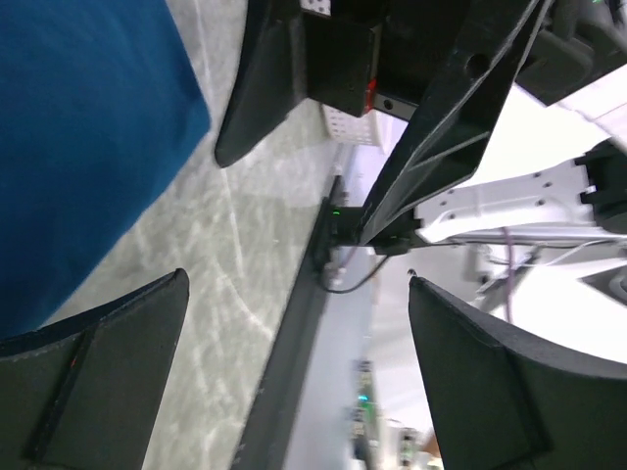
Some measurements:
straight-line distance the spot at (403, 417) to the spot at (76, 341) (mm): 1377
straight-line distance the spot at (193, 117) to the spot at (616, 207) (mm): 413
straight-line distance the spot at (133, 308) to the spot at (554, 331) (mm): 1288
